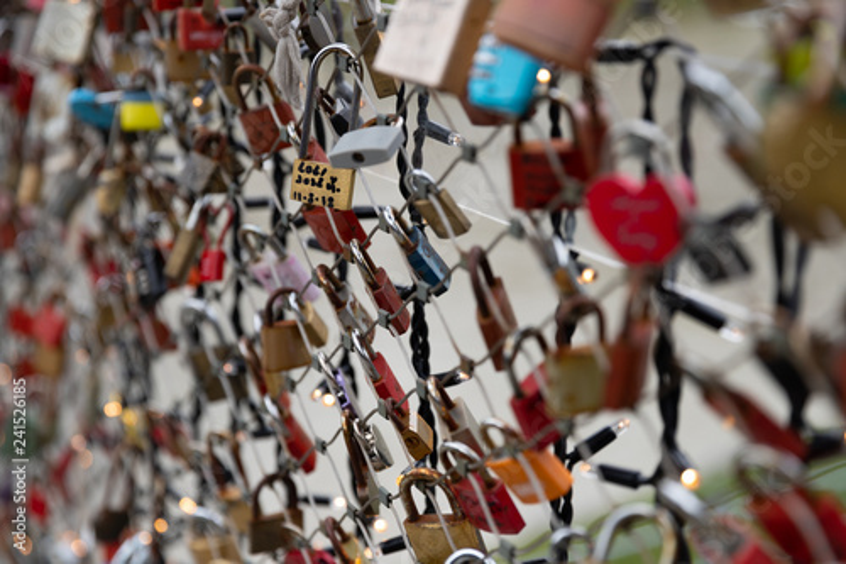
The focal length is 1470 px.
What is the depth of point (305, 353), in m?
0.950
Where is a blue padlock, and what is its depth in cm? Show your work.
Position in the image: (420, 253)
Opposite edges: (384, 209), (447, 288)
Apparent size = √((447 - 384)² + (288 - 209)²) = 101 px
True size ≈ 5.7 cm
Depth = focal length × true size / apparent size = 1470 × 5.7 / 101 = 83.0 cm
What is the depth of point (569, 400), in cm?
68.8
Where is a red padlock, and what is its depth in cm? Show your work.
Position in the image: (631, 349)
Opposite edges: (620, 409), (643, 275)
Apparent size = √((643 - 620)² + (409 - 275)²) = 136 px
True size ≈ 6.1 cm
Depth = focal length × true size / apparent size = 1470 × 6.1 / 136 = 65.9 cm
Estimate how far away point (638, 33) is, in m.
0.750
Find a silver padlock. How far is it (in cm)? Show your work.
Position in the image: (368, 144)
Opposite edges: (329, 160), (401, 131)
Apparent size = √((401 - 329)² + (160 - 131)²) = 78 px
True size ≈ 4.2 cm
Depth = focal length × true size / apparent size = 1470 × 4.2 / 78 = 79.2 cm
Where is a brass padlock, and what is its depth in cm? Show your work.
Position in the image: (577, 363)
Opposite edges: (572, 415), (581, 295)
Apparent size = √((581 - 572)² + (415 - 295)²) = 120 px
True size ≈ 5.6 cm
Depth = focal length × true size / apparent size = 1470 × 5.6 / 120 = 68.6 cm
